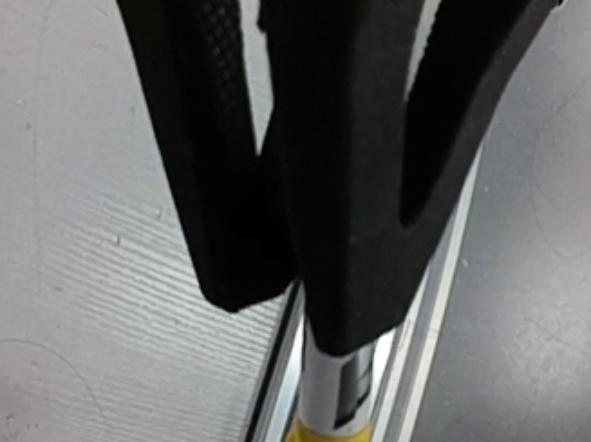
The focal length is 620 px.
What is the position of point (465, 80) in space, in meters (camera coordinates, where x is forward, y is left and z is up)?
(0.065, -0.019, 0.016)

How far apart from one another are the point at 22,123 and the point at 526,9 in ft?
0.809

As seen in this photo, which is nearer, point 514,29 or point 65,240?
point 514,29

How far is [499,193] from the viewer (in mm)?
379

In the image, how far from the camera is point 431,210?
6.7cm

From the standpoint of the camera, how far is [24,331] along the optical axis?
0.822 feet

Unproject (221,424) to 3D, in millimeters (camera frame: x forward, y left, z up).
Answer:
(290, 37, -100)

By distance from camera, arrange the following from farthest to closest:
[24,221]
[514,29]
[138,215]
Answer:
[138,215]
[24,221]
[514,29]

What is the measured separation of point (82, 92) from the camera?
273 mm

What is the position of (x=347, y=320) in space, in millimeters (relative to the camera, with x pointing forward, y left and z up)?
(61, -5, -10)

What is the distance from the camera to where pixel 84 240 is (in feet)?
0.877

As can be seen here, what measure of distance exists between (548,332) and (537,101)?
0.163 metres

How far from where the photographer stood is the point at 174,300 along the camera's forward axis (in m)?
0.285

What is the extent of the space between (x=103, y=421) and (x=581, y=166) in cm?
36.7

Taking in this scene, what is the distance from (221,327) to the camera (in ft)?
0.968

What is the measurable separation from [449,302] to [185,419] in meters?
0.164

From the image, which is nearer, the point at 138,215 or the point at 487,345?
the point at 138,215

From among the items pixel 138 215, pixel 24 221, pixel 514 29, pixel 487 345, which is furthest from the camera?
pixel 487 345

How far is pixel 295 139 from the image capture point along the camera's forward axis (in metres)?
0.052

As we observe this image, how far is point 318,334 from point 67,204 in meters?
0.228

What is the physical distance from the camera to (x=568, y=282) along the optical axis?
1.332 ft

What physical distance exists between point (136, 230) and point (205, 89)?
0.753 feet
